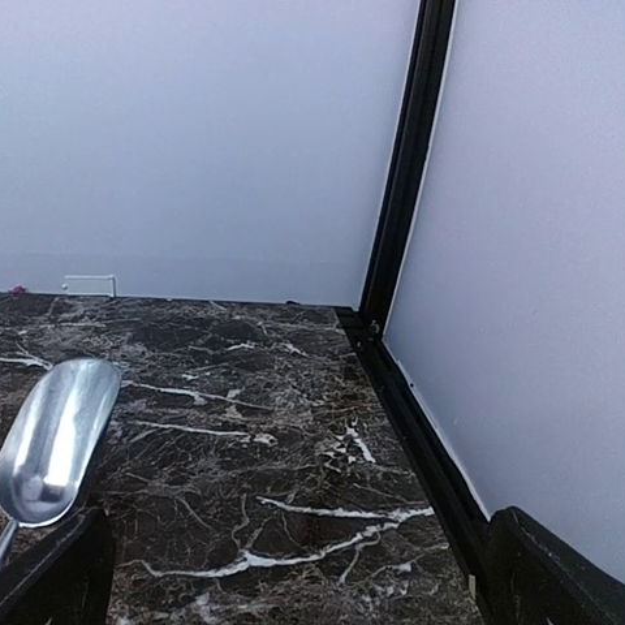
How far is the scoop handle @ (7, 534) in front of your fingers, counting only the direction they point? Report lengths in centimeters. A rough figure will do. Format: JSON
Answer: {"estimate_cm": 5}
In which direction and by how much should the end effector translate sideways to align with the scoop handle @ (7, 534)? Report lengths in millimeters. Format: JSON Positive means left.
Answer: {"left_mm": 150}
